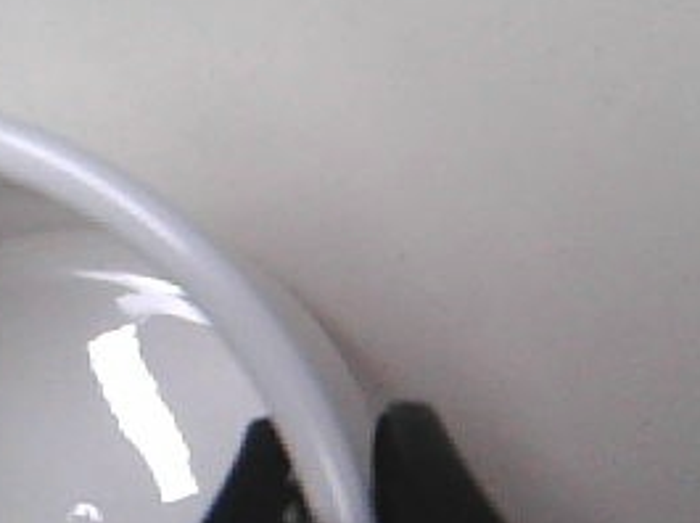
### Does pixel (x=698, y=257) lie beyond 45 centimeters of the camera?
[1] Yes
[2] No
2

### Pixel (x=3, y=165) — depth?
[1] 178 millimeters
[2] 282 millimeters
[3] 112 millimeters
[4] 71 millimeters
3

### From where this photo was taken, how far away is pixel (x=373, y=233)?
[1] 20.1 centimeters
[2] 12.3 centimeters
1

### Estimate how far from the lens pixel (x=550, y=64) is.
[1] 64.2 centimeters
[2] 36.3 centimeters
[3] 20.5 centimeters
3

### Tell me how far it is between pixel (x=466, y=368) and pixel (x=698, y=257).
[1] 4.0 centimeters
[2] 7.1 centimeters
1

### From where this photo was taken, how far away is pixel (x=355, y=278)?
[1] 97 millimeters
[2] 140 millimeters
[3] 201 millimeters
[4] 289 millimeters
3

